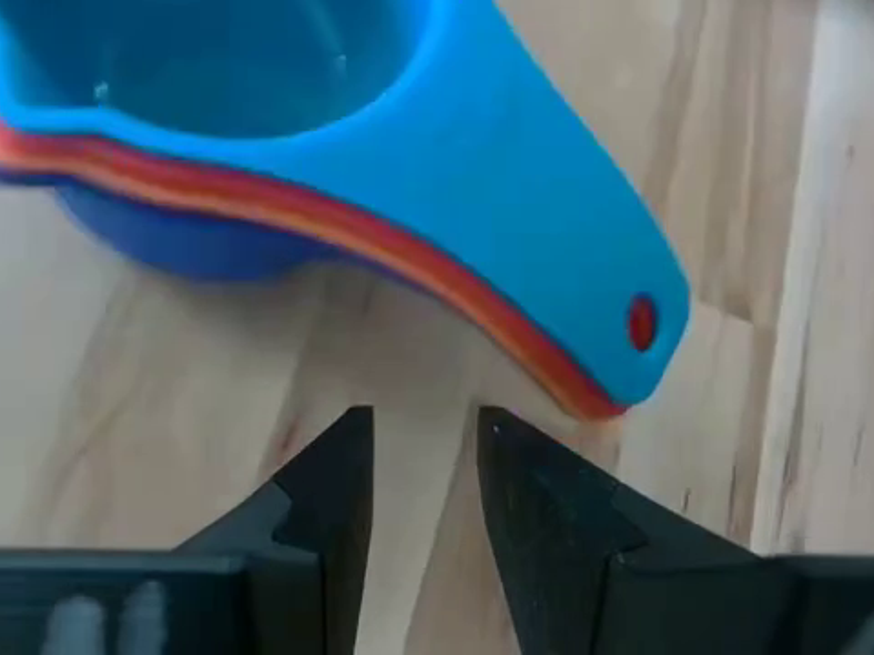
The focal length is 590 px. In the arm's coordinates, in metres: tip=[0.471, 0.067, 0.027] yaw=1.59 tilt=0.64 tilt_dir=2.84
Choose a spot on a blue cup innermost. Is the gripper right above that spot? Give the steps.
Blue cup innermost: at (248, 70)
Spot straight below the gripper: (390, 447)
Offset right in the image ≈ -0.038 m
Offset up in the image ≈ 0.079 m
Image right, in the arm's axes = (cos(yaw), sin(yaw)) = (cos(1.59), sin(1.59)) = (-0.019, 1.000)
Image up, in the arm's axes = (-sin(yaw), cos(yaw)) = (-1.000, -0.019)
Move = offset right × image right + offset up × image up = -0.038 × (-0.019, 1.000) + 0.079 × (-1.000, -0.019) = (-0.078, -0.040) m
New position = tip + move = (0.471, 0.067) + (-0.078, -0.040) = (0.393, 0.027) m
Distance to move = √((-0.078)² + (-0.040)²) = 0.088 m
Lined up (within 0.02 m)? 0.088 ≥ 0.02, so no
